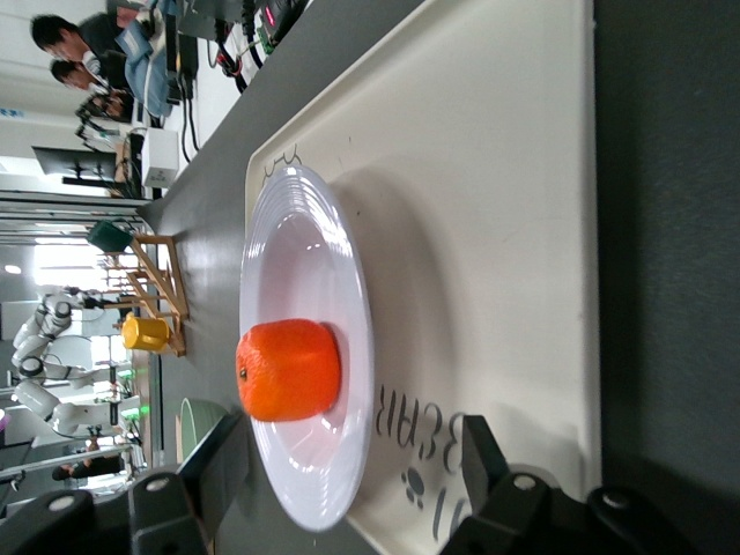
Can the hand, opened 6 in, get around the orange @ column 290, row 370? Yes
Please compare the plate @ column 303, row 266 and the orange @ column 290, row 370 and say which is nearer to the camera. The orange, it seems.
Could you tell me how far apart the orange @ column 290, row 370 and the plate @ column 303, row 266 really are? Just about 9.1 cm.
